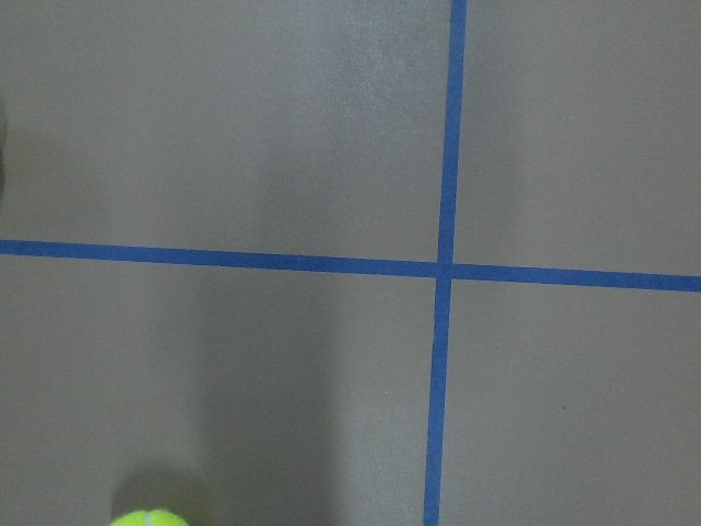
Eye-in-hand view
Depth reading at the point at (398, 393)? Use a full sentence. Relative to the camera, the point at (398, 393) sits at a depth of 0.332 m.
the depth at the point at (590, 378)? Use a full sentence. From the look of it, the point at (590, 378) is 0.326 m from the camera.
What distance separates the point at (261, 311) from the camera? Use a full sentence. The point at (261, 311) lies at roughly 0.337 m from the camera.
how far apart the point at (666, 101) and the point at (261, 311)
Use a full sentence. Measured point to point, the point at (666, 101) and the point at (261, 311) are 0.299 m apart.
Work out how far the point at (666, 101) is from the camera's viewpoint. Use a full sentence. Relative to the camera, the point at (666, 101) sits at a depth of 0.328 m.
